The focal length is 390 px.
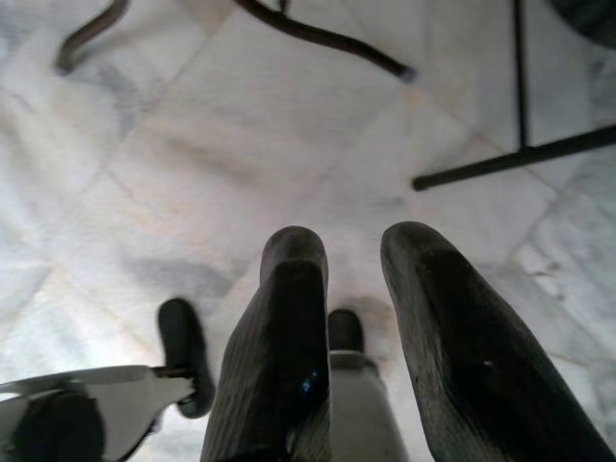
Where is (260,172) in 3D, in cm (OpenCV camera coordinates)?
(-8.2, -9.2, 65.7)

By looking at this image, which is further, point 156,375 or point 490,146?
point 490,146

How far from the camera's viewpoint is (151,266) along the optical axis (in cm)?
66.2

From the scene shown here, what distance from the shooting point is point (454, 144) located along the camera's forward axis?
637 millimetres

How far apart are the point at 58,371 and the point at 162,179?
379 millimetres

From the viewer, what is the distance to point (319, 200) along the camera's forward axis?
64.7 cm

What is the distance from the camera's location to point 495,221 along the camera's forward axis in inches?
24.76

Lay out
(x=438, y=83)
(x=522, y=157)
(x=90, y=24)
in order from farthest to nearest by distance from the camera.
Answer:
1. (x=438, y=83)
2. (x=90, y=24)
3. (x=522, y=157)

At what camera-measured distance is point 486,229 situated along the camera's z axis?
0.629m

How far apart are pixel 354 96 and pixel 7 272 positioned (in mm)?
689

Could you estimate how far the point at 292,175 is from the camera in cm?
65.2

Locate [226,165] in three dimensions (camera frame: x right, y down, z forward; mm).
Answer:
(-140, -106, 662)

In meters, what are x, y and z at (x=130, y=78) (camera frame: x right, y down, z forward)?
(-0.319, -0.266, 0.689)

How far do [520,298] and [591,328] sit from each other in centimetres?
11.7

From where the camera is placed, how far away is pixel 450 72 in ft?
2.113

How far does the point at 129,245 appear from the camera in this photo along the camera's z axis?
2.196 ft

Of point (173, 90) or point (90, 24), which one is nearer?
point (90, 24)

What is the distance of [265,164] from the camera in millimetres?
657

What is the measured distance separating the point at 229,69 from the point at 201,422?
23.47 inches

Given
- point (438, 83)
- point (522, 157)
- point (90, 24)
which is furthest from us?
point (438, 83)

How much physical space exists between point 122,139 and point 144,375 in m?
0.423

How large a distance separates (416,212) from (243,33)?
1.401 ft

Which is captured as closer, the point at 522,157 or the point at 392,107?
the point at 522,157
